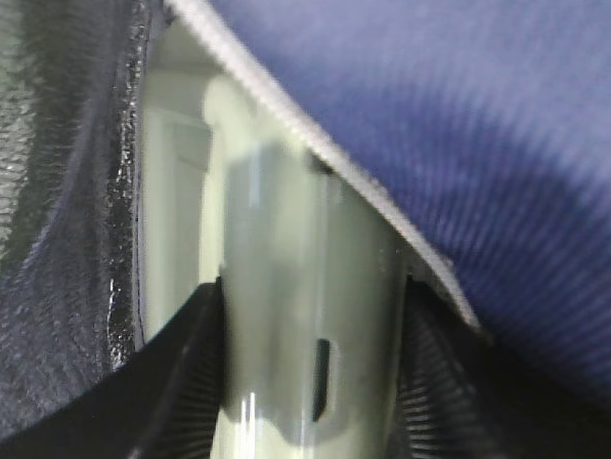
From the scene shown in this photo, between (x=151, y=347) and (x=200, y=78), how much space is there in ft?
0.194

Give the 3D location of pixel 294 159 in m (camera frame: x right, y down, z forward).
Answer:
(-0.002, -0.012, 0.088)

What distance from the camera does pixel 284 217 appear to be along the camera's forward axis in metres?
0.091

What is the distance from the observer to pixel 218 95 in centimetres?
9.8

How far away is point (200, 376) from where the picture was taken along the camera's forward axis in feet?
0.294

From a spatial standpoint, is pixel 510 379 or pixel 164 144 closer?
pixel 510 379

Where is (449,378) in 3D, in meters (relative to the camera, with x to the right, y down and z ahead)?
(0.023, 0.023, 0.080)

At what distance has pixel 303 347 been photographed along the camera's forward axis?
3.73 inches

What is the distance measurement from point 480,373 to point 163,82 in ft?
0.322

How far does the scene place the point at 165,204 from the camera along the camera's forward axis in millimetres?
137

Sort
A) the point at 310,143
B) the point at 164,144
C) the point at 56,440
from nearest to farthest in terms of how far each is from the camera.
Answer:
1. the point at 56,440
2. the point at 310,143
3. the point at 164,144

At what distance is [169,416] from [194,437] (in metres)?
0.018

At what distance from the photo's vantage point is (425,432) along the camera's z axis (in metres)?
0.095

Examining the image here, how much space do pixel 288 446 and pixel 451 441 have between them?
3.6 centimetres

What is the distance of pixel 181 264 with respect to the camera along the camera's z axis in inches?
5.37

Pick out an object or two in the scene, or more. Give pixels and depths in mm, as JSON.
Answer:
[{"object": "sage-green lunch box", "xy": [293, 286], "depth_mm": 93}]

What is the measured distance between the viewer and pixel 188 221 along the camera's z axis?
129mm
